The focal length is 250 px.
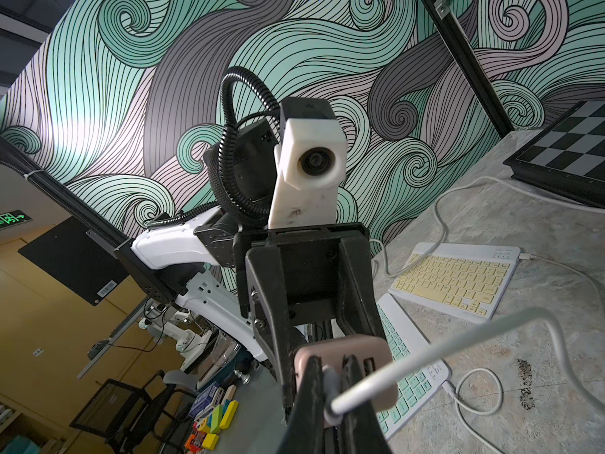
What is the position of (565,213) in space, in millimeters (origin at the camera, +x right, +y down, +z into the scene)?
(439, -20, 378)

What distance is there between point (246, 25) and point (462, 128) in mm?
635

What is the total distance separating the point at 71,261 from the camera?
0.85 m

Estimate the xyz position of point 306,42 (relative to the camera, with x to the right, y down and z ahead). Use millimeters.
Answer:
(14, -438, 647)

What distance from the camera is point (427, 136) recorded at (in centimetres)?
70.5

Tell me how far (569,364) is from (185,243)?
1.594ft

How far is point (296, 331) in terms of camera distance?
0.504ft

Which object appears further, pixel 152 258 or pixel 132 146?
pixel 132 146

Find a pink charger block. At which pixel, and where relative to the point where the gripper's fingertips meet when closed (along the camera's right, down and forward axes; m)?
[352,345], offset (0.011, -0.002, 0.013)

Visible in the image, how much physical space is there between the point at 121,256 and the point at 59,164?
1.691 ft

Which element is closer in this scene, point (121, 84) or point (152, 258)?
point (152, 258)

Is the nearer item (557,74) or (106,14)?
(557,74)

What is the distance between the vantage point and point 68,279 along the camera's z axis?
85.9 cm

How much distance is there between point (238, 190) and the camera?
24.2 cm

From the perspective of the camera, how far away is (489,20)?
21.28 inches

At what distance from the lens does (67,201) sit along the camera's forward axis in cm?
76.9

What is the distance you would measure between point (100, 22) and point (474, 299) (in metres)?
0.97

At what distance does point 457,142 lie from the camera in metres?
0.71
